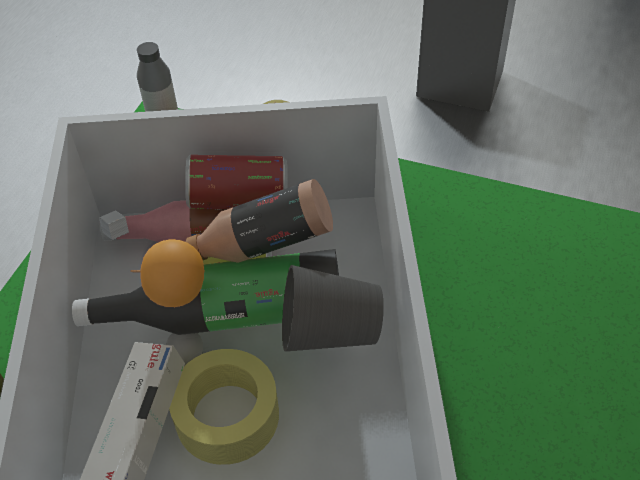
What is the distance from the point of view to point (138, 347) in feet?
2.87

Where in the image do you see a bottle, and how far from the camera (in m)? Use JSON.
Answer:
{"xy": [266, 224], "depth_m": 0.863}

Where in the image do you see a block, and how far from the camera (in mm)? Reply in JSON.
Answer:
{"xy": [114, 225], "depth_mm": 1008}

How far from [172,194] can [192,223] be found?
0.08 metres

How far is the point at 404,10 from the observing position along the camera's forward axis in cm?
255.8

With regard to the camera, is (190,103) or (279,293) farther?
(190,103)

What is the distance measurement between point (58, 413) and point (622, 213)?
2.468 feet

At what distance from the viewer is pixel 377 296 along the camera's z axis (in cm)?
82.7

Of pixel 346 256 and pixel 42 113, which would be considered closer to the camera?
pixel 346 256

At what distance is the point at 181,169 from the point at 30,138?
133.4 centimetres

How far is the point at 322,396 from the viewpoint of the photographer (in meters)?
0.92

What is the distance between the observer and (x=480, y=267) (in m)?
1.04

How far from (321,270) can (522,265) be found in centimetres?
30.1

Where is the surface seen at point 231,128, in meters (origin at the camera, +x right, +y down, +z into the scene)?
(-0.109, -0.138, 1.007)

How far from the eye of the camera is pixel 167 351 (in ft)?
2.83

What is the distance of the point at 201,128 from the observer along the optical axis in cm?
100.4

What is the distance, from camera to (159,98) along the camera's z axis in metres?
1.16

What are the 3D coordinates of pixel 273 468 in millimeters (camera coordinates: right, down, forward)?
(-50, 244, 871)

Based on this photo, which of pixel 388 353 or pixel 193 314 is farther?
pixel 388 353
